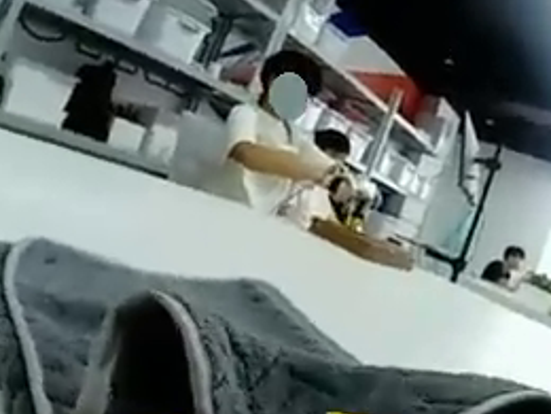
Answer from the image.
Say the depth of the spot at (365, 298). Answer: 71.5cm
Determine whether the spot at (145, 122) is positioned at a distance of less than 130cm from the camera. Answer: no
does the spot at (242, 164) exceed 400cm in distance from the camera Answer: no
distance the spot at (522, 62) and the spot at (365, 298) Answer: 403.4cm
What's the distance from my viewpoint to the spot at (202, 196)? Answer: 126.5cm
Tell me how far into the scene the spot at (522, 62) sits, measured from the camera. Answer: 370.2cm
